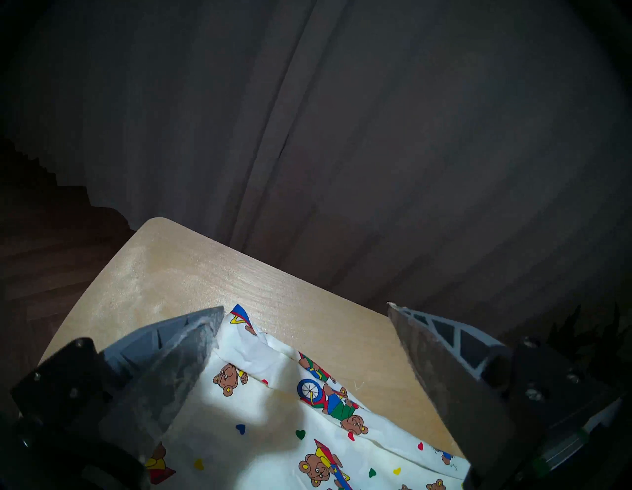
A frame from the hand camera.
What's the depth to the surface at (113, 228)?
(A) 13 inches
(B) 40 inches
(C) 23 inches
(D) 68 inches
(B)
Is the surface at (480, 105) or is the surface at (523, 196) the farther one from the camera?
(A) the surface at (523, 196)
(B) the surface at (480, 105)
(A)
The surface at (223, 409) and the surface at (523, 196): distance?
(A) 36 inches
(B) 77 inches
(A)
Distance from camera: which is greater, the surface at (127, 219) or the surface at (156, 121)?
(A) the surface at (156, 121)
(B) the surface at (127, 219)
(B)
